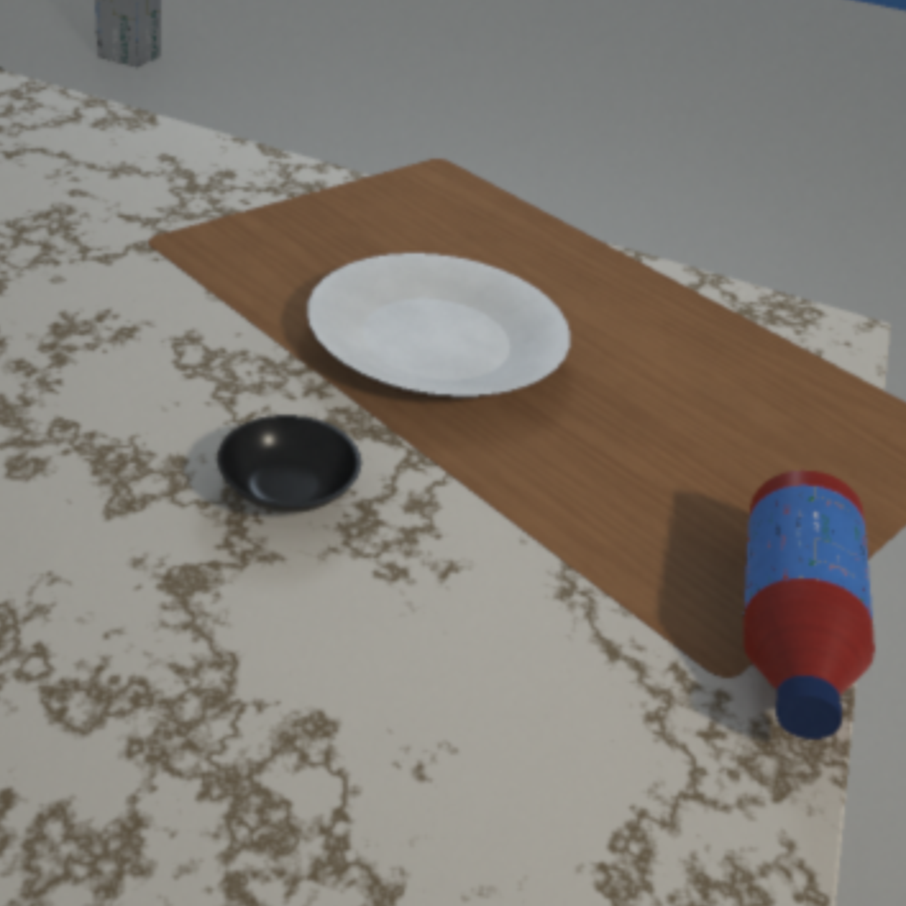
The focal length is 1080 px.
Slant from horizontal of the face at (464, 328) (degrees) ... 0°
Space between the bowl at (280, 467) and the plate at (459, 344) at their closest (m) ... 0.06 metres
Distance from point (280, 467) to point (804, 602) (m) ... 0.31 metres
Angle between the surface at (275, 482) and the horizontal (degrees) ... 0°
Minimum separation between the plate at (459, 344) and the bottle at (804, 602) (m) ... 0.17 metres
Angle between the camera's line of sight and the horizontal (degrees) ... 38°
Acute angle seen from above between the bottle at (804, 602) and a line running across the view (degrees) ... 75°
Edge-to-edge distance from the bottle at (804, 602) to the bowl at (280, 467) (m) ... 0.23 metres
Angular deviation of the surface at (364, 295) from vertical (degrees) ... 67°
